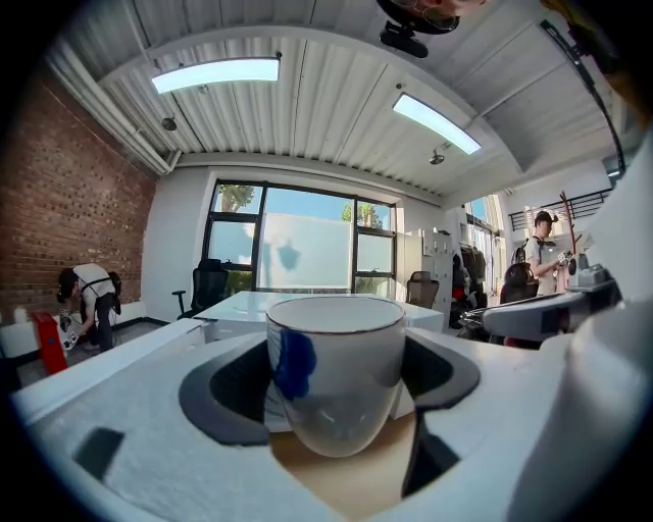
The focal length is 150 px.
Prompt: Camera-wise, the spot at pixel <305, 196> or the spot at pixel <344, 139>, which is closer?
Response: The spot at pixel <344, 139>

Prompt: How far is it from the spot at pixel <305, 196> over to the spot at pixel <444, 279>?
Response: Approx. 2.93 m

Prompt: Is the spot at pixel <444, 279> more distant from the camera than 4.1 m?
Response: No

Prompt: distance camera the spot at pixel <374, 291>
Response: Approx. 2.86 m

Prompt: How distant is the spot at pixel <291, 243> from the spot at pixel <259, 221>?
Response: Approx. 0.65 m

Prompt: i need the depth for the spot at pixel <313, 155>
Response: Approx. 2.19 m

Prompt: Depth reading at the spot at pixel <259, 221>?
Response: Approx. 2.41 m

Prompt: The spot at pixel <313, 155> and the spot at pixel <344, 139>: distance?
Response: Approx. 0.59 m

